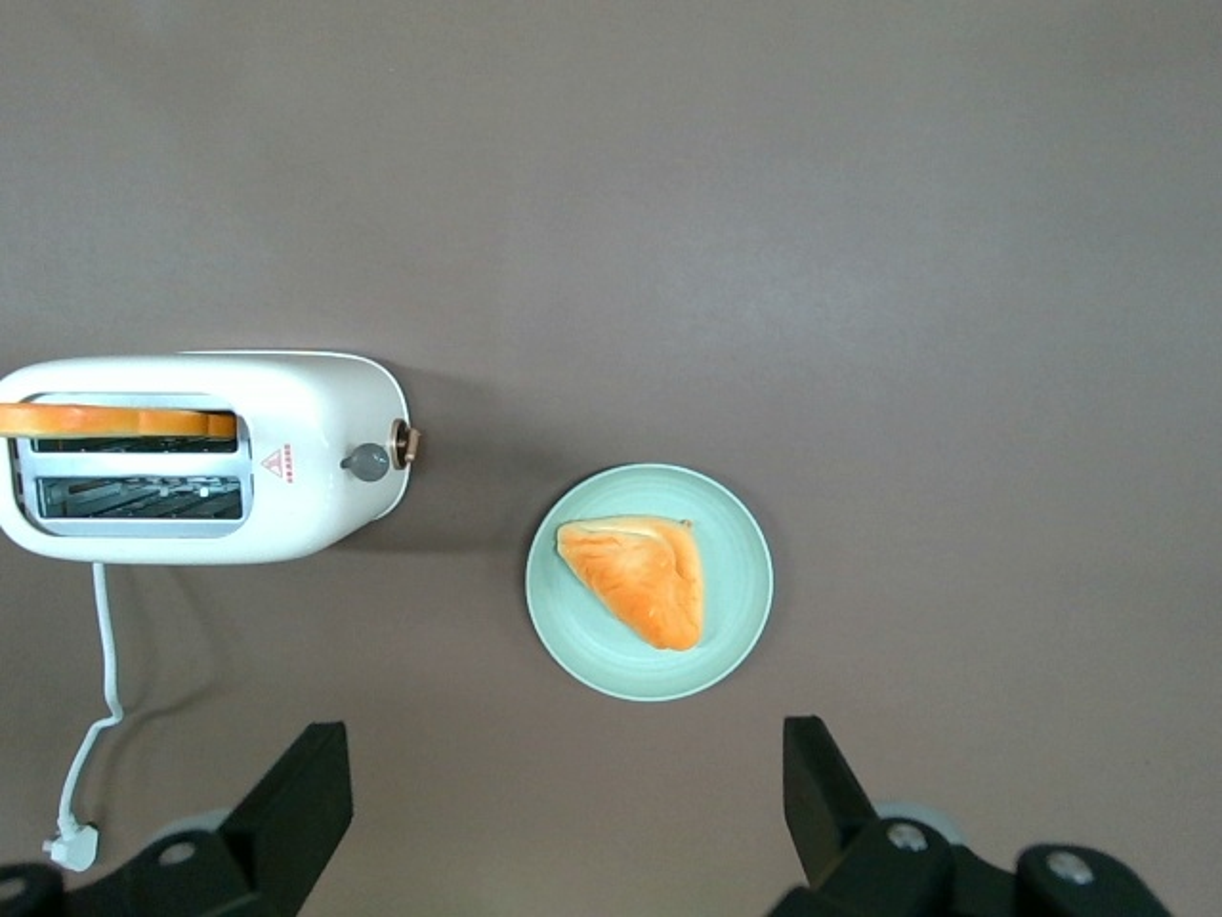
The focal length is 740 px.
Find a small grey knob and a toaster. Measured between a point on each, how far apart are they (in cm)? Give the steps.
Small grey knob: pixel (367, 463), depth ≈ 46.0 cm
Toaster: pixel (312, 459), depth ≈ 44.6 cm
Difference across the image ≈ 2.9 cm
Depth difference = 46.0 − 44.6 = 1.4 cm
Straight-line distance = √(difference across the image² + depth difference²) = √(2.9² + 1.4²) = 3.2 cm
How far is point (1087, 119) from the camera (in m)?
0.565
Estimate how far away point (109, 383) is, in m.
0.440
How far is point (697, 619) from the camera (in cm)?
60.0
